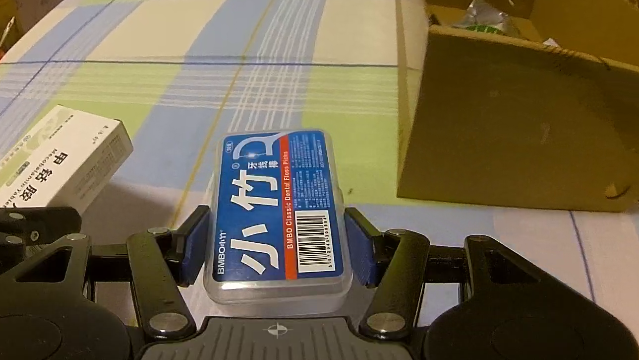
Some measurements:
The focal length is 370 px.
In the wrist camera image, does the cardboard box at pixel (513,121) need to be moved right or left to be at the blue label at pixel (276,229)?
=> left
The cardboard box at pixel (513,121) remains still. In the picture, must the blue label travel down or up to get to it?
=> up
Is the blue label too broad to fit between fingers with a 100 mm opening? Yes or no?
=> no
